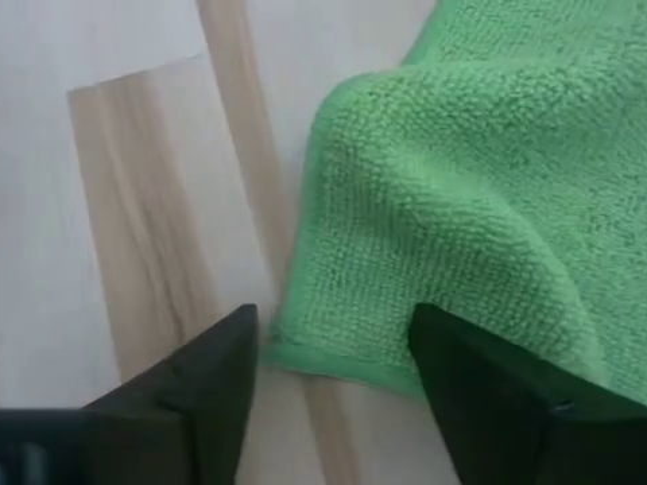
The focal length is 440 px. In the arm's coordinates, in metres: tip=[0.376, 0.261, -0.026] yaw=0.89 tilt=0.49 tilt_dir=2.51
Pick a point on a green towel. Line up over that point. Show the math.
Green towel: pixel (514, 193)
Where the gripper would land: (336, 319)
Gap right in the image ≈ 0.041 m
Gap up in the image ≈ 0.029 m
Image right, in the arm's axes = (cos(yaw), sin(yaw)) = (cos(0.89), sin(0.89)) = (0.629, 0.777)
Image up, in the arm's axes = (-sin(yaw), cos(yaw)) = (-0.777, 0.629)
Move = gap right × image right + gap up × image up = 0.041 × (0.629, 0.777) + 0.029 × (-0.777, 0.629) = (0.003, 0.050) m
Goal = tip + move = (0.376, 0.261) + (0.003, 0.050) = (0.379, 0.311) m
Distance to move = √(0.003² + 0.050²) = 0.050 m
Lined up before moving (within 0.02 m)? 0.050 ≥ 0.02, so no
